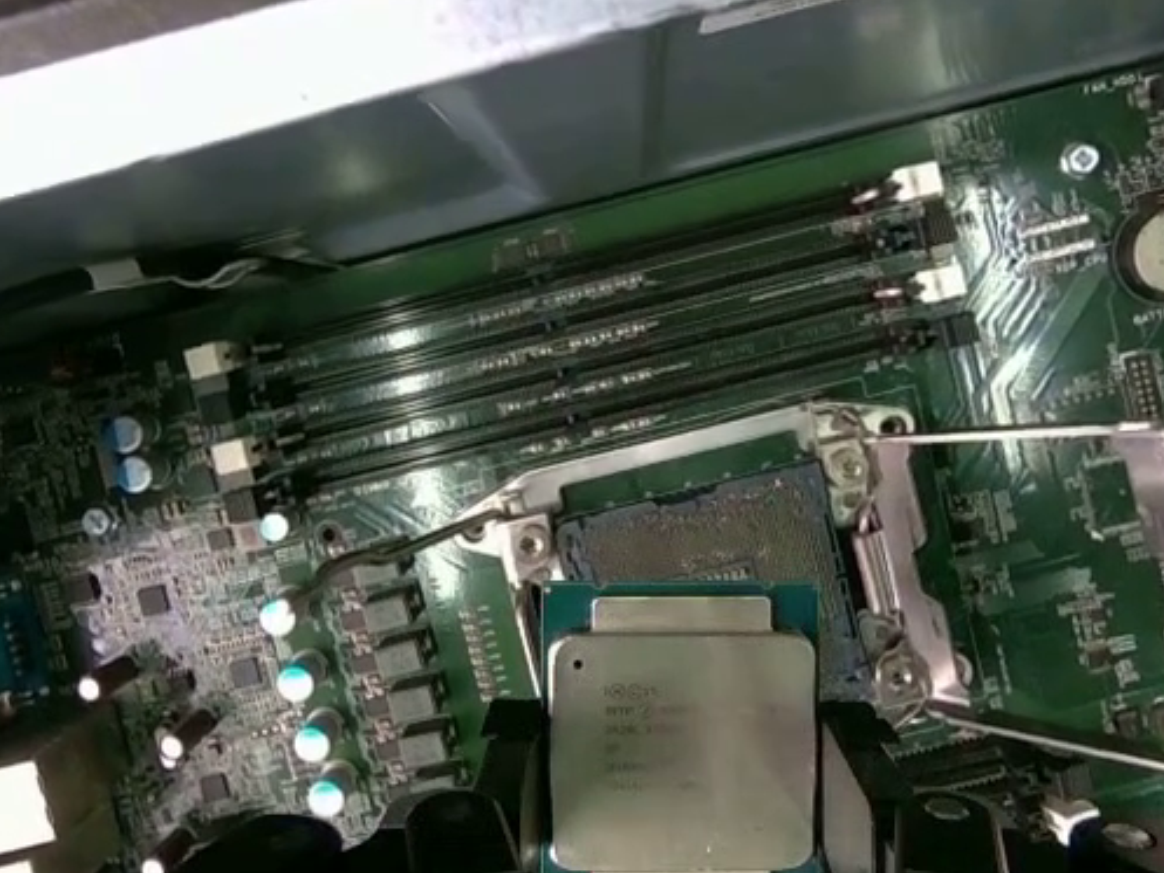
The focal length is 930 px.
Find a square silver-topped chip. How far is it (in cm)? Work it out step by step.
Position in the image: (685, 736)
Opposite edges: (551, 751), (816, 751)
Size in pixels = 816 − 551 = 265 px
Real size ≈ 4.1 cm
Distance from the camera = focal length × real size / size in pixels = 930 × 4.1 / 265 = 14.4 cm
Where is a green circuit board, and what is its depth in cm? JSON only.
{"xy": [408, 380], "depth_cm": 20.4}
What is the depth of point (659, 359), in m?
0.20
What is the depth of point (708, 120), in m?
0.15
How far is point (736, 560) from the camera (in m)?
0.20
